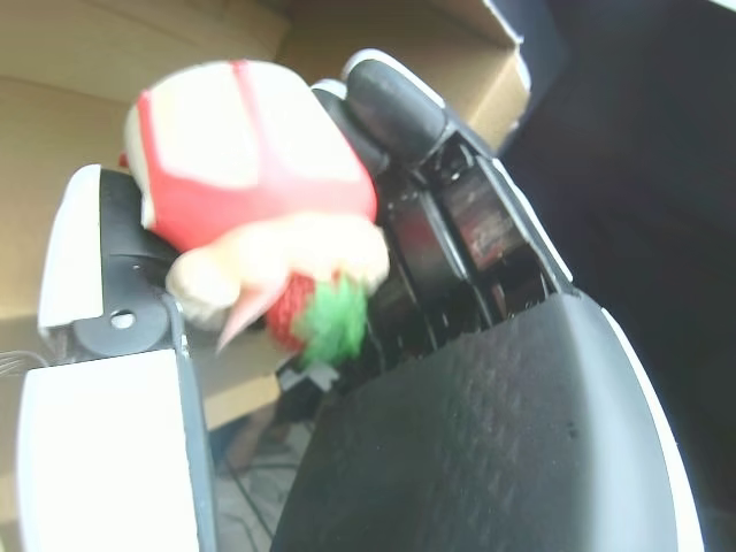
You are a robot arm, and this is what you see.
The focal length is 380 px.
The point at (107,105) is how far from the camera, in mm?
approx. 222 millimetres
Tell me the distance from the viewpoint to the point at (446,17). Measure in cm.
approx. 19.0 centimetres
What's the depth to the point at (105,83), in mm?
approx. 216 millimetres
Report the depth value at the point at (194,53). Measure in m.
approx. 0.235 metres
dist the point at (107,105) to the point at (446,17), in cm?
approx. 20.2 centimetres
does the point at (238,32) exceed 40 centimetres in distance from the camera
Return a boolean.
false
